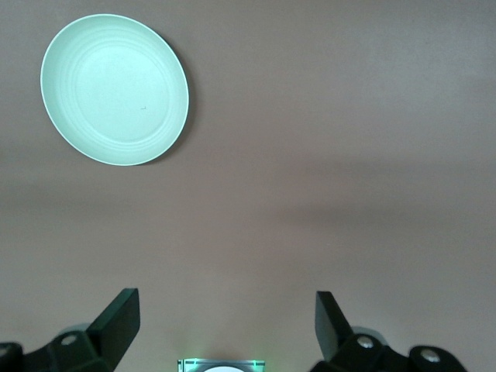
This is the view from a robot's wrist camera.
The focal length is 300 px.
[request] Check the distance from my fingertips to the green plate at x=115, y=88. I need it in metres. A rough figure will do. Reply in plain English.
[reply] The green plate at x=115, y=88 is located 0.44 m from the end effector's fingertips.
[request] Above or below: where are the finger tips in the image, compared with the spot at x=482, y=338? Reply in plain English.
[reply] The finger tips appear above the spot at x=482, y=338 in the image.
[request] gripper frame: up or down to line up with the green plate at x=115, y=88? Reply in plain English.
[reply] For pointing at the green plate at x=115, y=88, the required vertical shift in the tool frame is up.
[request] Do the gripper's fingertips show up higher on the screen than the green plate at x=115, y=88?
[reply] No.
